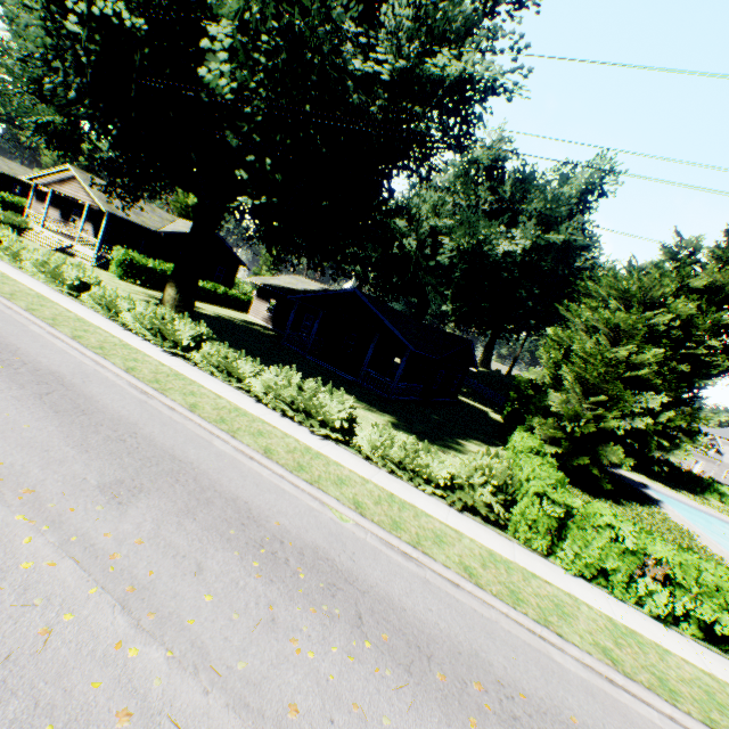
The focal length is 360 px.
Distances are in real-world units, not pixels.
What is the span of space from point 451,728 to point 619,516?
7.88 m

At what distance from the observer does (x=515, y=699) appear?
5.06 m

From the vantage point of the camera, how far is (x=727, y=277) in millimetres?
33625

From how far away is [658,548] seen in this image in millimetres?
8797

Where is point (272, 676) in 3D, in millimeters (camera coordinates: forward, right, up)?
(4102, -1032, -3506)

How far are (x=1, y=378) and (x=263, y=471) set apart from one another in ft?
19.5

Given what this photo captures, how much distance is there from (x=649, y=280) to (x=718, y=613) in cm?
1498

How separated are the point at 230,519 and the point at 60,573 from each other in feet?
7.98

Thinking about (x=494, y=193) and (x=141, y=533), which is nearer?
(x=141, y=533)

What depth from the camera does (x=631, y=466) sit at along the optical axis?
41.4 meters

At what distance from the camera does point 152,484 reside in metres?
6.46

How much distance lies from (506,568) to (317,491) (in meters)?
4.60

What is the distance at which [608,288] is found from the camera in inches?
773

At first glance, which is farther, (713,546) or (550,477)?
(713,546)

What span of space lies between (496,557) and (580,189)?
120 feet

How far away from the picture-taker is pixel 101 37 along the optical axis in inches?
477

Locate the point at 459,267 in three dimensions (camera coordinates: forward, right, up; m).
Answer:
(34.25, 8.94, 9.15)

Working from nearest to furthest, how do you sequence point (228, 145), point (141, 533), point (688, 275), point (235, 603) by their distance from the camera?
1. point (235, 603)
2. point (141, 533)
3. point (228, 145)
4. point (688, 275)

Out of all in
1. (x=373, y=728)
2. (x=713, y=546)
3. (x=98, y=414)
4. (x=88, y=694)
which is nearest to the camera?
(x=88, y=694)

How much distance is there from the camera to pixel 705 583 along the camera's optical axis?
8414 mm

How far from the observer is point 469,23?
595 inches

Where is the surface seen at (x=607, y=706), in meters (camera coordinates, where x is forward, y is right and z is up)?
(5.61, 3.74, -5.26)

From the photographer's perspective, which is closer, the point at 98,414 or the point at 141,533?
the point at 141,533
